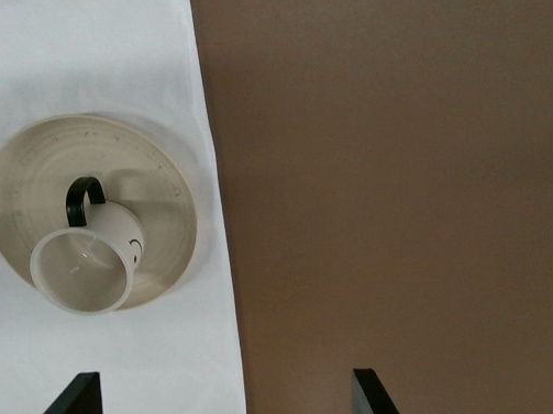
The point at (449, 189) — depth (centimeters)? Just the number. 48
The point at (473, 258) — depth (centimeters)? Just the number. 51
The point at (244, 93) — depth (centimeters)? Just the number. 43
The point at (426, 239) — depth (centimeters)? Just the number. 50
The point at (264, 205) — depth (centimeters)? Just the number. 47
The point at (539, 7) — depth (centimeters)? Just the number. 42
